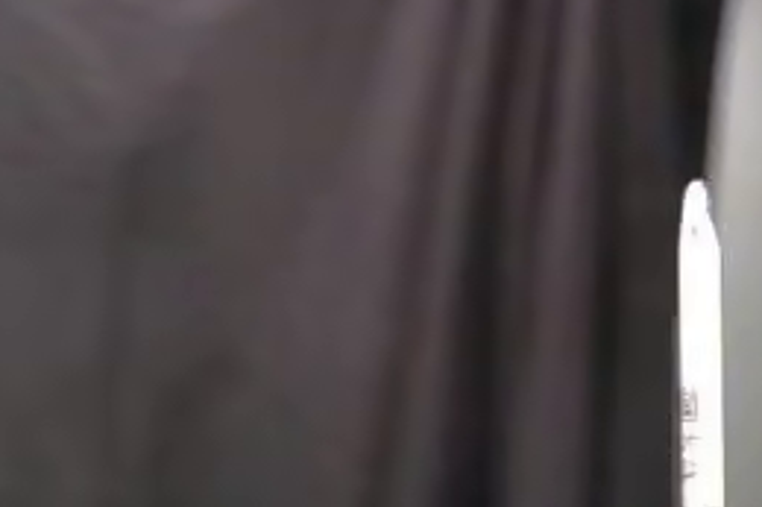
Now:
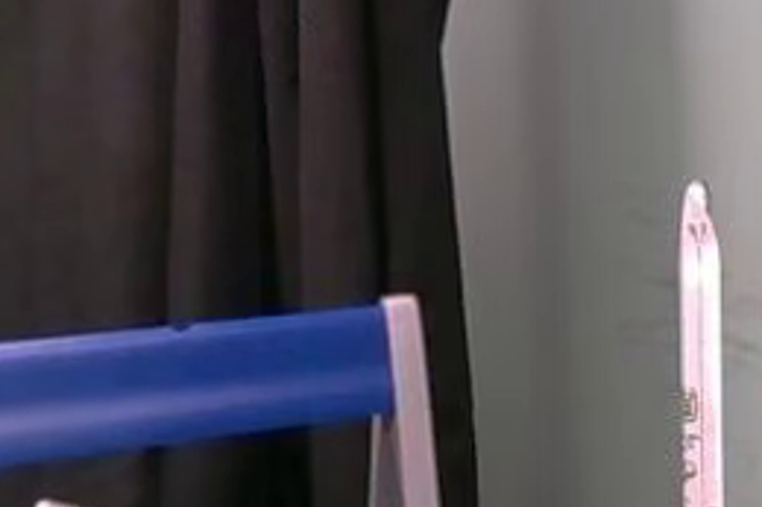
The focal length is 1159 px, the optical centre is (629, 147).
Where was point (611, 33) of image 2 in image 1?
out of view
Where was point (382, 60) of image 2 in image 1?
[619, 328]
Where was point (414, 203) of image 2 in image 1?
[638, 487]
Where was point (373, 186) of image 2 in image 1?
[596, 464]
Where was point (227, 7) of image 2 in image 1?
[476, 250]
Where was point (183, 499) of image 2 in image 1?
out of view
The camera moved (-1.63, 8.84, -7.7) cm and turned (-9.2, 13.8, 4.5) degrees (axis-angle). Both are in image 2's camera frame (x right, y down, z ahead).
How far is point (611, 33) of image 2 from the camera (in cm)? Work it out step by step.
Match in image 1: out of view, so can't triangulate
Depth ≈ 128.2 cm
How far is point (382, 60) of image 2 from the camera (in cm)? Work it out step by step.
Match in image 1: (619, 328)
Lens distortion: small
Without the rotation = (619, 328) rotated by (9.2, -13.8, -4.5) degrees = (343, 154)
Parallax in y = 154 − 60 = 94 px
Pixels from centre = 154 − 147 = 7 px
Depth = (focal length × move down − pixels from centre × move ahead) / parallax = (1159 × 8.84 − 7 × (-7.7)) / 94 = (10245.56 − (-53.9)) / 94 = 10299.46 / 94 = 109.6 cm
